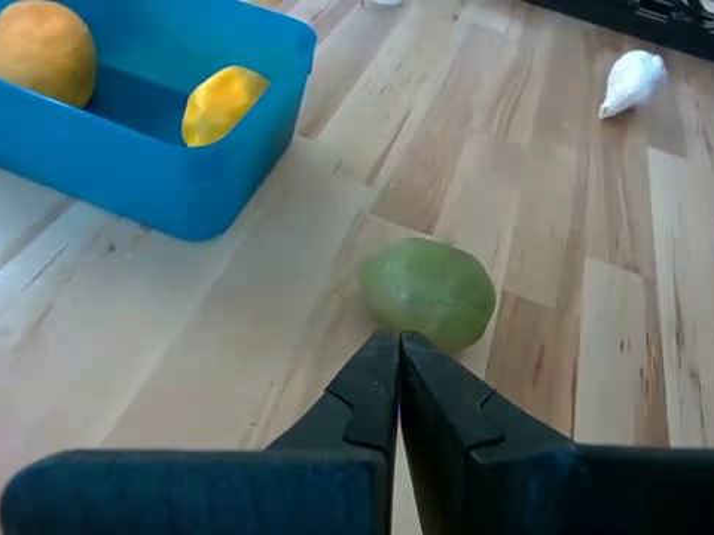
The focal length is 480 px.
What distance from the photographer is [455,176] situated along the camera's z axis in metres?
0.31

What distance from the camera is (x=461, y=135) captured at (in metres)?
0.34

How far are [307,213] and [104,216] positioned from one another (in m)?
0.10

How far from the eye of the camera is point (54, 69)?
25.3cm

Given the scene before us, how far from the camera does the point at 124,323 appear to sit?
0.691 feet

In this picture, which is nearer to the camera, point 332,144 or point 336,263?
point 336,263

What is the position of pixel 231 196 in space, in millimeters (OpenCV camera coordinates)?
(-61, -34, 234)

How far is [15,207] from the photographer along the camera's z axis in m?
0.24

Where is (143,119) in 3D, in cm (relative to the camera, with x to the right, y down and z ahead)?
(-13.0, -9.0, 29.1)

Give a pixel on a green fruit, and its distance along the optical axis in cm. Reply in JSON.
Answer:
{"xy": [427, 292], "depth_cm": 19.9}

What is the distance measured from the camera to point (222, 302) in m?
0.23

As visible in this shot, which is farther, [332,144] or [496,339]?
[332,144]

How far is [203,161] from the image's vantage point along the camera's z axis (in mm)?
195

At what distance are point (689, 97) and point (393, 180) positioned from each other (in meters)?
0.32

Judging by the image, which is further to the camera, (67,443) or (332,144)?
(332,144)

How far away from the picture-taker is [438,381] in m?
0.08

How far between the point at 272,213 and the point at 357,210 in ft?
0.16

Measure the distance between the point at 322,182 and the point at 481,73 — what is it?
19.9cm
